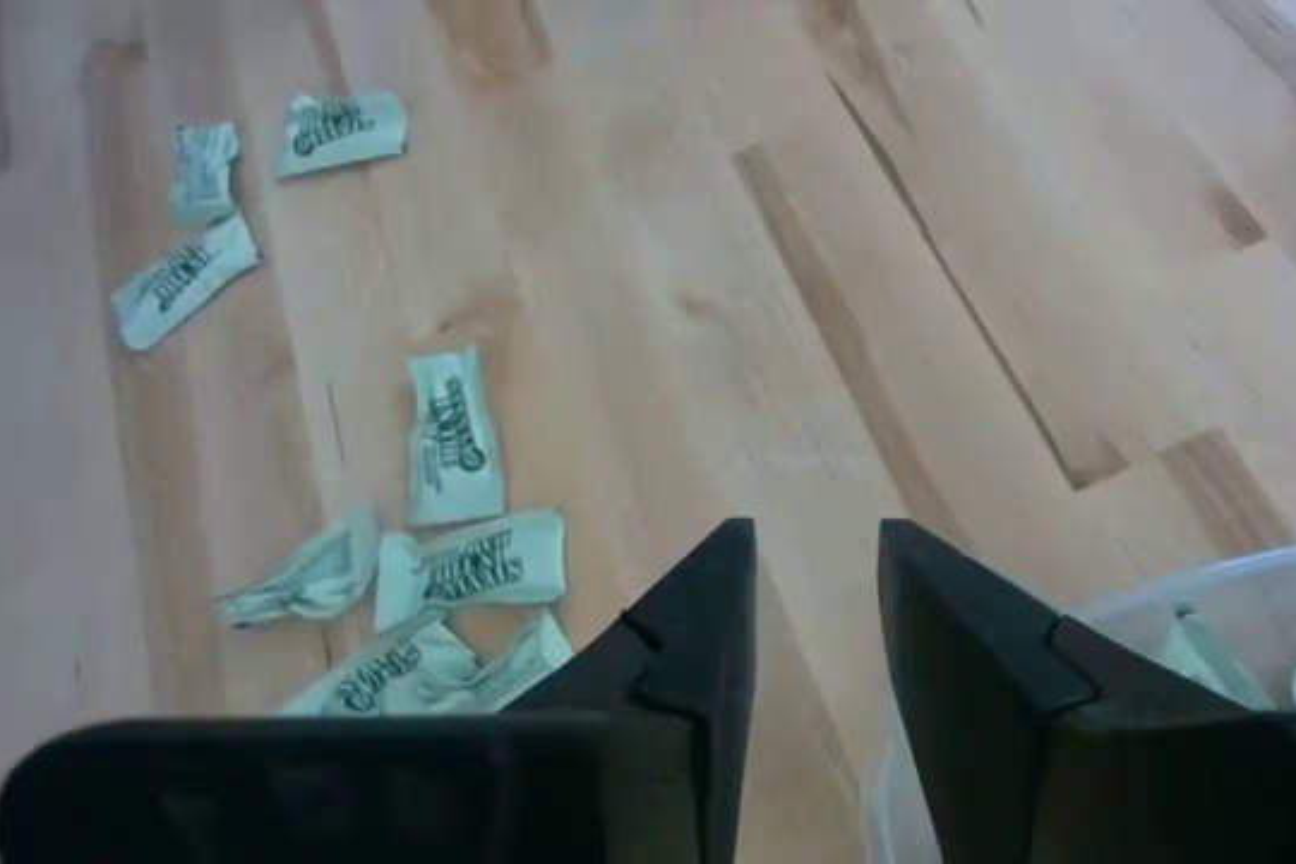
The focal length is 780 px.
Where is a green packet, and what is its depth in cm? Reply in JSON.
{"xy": [493, 562], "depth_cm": 24.0}
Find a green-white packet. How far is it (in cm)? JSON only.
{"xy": [174, 286], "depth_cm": 30.3}
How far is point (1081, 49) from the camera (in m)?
0.26
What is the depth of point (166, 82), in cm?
35.0
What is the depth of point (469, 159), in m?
0.30
